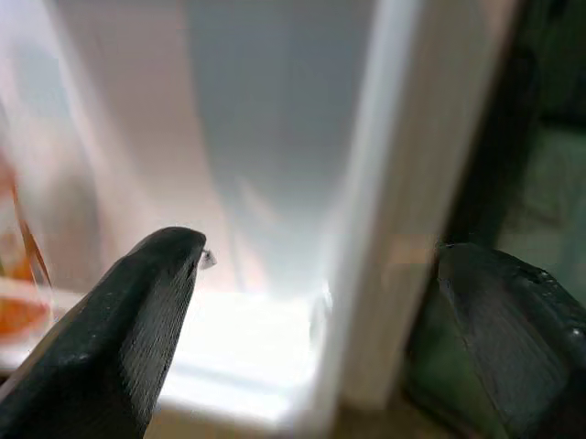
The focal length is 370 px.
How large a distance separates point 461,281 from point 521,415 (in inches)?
1.16

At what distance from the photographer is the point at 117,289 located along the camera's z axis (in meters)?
0.066

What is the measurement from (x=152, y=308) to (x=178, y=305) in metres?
0.018

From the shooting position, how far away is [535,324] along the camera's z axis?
65 mm

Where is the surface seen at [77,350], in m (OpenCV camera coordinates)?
(-0.032, 0.020, 0.055)

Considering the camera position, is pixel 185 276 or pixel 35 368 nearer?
pixel 35 368

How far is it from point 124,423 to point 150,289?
2.3 centimetres

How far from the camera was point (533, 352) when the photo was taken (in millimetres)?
65

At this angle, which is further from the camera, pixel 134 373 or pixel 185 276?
pixel 185 276

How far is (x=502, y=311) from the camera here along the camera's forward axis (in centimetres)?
7.3

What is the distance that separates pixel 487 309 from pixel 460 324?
0.017 metres

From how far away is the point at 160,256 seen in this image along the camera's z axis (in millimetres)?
78

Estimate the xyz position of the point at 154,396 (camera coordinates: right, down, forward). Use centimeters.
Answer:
(-2.8, 3.7, 7.6)

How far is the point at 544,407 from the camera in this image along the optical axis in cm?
6.4

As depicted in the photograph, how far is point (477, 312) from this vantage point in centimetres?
8.2

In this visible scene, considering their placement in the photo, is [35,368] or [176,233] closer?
[35,368]

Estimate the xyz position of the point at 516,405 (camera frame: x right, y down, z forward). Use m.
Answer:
(0.043, 0.036, 0.070)

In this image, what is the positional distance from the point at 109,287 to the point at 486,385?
0.079m

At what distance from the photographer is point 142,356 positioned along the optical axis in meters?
0.066

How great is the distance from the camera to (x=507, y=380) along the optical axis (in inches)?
2.85
